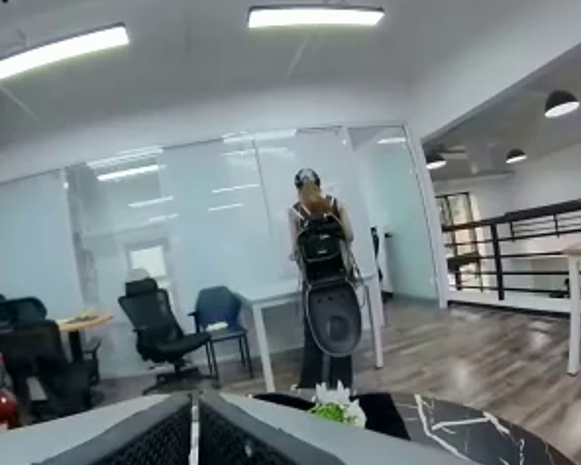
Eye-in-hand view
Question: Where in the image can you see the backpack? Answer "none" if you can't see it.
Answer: (318, 261)

